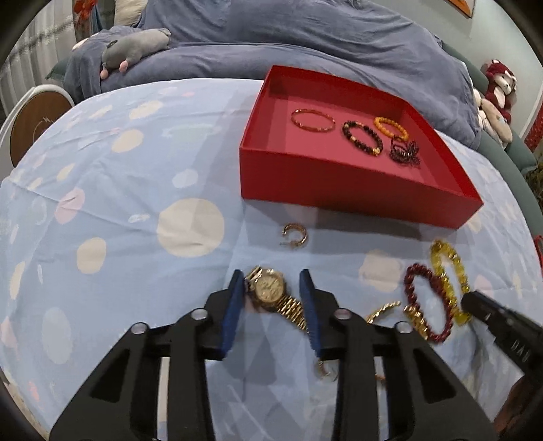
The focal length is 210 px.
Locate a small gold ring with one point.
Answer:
(294,234)

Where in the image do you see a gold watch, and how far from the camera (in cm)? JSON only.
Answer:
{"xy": [271, 291], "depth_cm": 11.8}

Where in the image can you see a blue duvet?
(305, 40)

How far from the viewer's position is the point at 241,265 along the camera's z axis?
0.132m

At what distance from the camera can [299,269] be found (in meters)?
0.134

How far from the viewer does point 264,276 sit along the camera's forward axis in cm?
12.4

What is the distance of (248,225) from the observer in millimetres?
150

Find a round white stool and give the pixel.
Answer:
(30, 125)

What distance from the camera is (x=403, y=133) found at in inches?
10.65

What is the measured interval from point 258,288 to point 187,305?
0.150 feet

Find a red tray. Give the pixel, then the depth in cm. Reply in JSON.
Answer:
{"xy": [356, 189], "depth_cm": 14.1}

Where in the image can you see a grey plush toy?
(135, 44)

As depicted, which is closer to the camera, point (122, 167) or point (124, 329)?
point (124, 329)

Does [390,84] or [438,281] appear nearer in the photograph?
[438,281]

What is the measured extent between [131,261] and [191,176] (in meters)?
0.089

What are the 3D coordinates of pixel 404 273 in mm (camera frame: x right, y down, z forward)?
(105, 42, 136)

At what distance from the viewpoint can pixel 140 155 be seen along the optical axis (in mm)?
186

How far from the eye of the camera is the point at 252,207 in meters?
0.159

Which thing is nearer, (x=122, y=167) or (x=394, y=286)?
(x=394, y=286)

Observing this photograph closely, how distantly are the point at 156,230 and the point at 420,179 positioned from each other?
0.288 metres

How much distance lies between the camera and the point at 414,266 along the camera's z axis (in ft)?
0.443

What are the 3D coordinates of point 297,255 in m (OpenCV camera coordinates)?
(0.018, 0.024, 0.140)

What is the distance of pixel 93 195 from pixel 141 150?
74 mm
